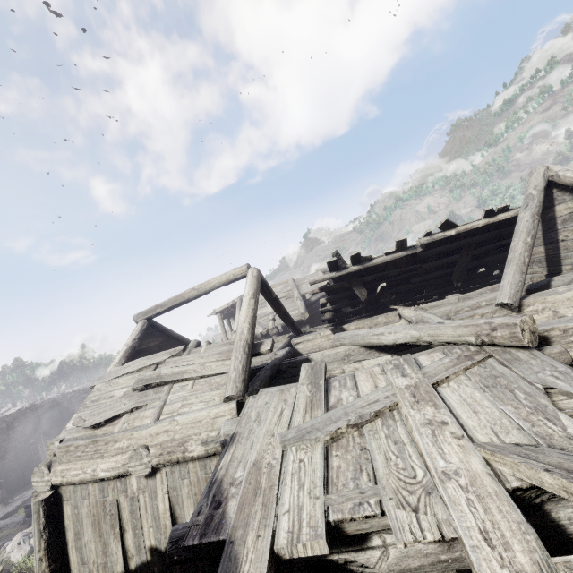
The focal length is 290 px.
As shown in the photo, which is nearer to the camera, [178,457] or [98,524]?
[178,457]

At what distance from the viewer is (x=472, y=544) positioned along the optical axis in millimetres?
2004

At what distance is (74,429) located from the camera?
6699mm

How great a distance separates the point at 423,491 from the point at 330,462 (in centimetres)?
104

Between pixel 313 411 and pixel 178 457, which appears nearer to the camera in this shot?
pixel 313 411

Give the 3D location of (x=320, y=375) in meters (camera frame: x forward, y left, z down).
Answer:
(5.14, -0.60, 1.60)

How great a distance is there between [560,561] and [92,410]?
9.32 meters

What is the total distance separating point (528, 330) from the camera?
396cm

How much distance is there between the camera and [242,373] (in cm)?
589

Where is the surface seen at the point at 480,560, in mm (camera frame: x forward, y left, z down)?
(1909, -1292, 1829)

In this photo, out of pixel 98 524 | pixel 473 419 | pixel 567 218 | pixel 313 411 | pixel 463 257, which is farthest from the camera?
pixel 463 257

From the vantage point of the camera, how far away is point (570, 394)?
3107 millimetres

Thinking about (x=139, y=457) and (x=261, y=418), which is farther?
(x=139, y=457)

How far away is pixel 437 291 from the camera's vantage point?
12289 millimetres

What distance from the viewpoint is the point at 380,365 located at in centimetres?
518

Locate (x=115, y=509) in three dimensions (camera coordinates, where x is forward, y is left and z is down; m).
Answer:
(5.77, 3.44, 4.50)

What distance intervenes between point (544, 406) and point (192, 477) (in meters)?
5.76

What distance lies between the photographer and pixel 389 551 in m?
2.67

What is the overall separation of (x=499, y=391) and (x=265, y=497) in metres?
2.99

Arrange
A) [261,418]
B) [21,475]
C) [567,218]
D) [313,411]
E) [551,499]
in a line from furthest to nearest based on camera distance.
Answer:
1. [21,475]
2. [567,218]
3. [261,418]
4. [313,411]
5. [551,499]

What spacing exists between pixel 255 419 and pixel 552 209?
1028 centimetres

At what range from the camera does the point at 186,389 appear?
253 inches

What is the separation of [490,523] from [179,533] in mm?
2921
